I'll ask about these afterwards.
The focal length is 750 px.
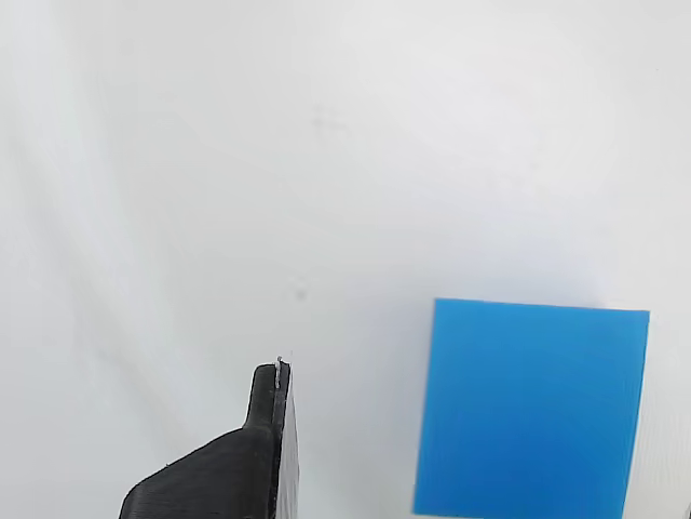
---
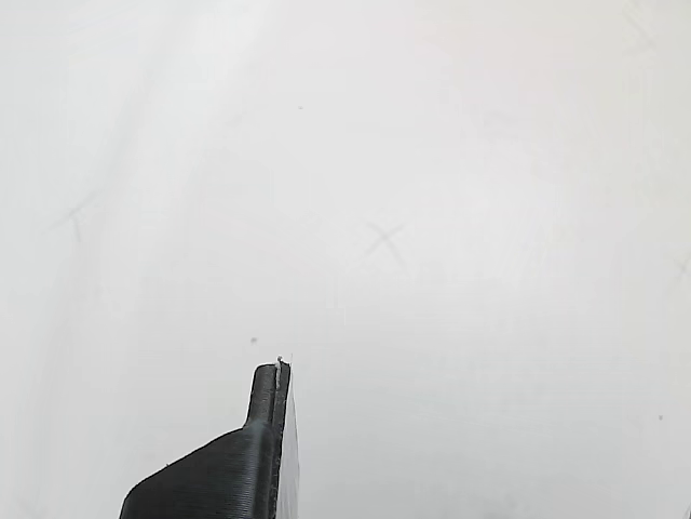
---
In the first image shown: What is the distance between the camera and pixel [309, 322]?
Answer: About 0.232 meters from the camera.
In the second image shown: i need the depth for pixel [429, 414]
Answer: Approximately 0.216 meters.
